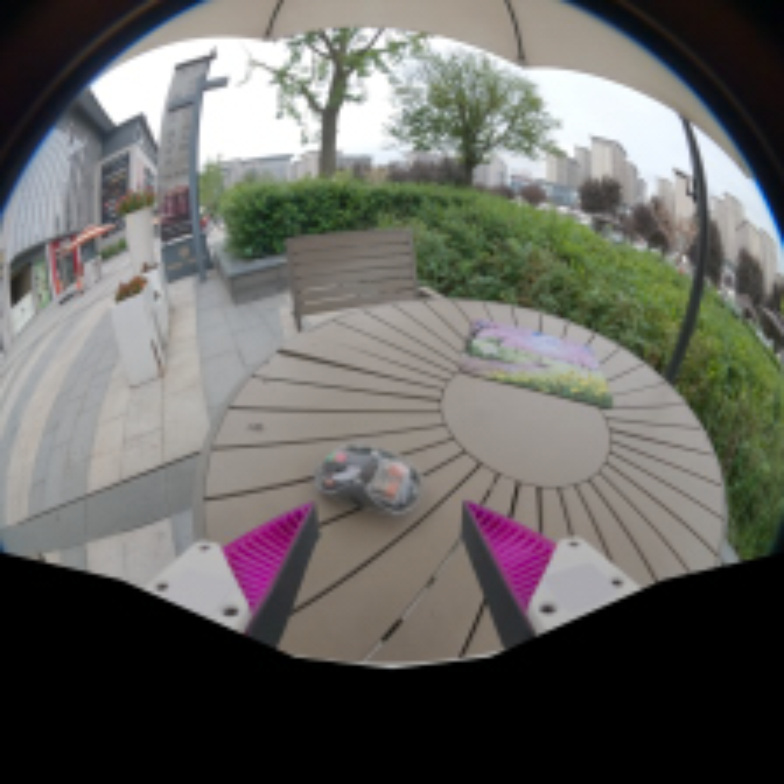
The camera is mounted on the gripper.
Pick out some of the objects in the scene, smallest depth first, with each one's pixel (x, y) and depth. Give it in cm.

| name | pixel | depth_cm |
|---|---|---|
| colorful floral placemat | [551, 365] | 48.0 |
| brown wooden chair | [344, 271] | 106.1 |
| white planter | [155, 278] | 217.5 |
| green tree | [211, 187] | 343.4 |
| green tree | [600, 194] | 363.7 |
| green tree | [533, 194] | 467.7 |

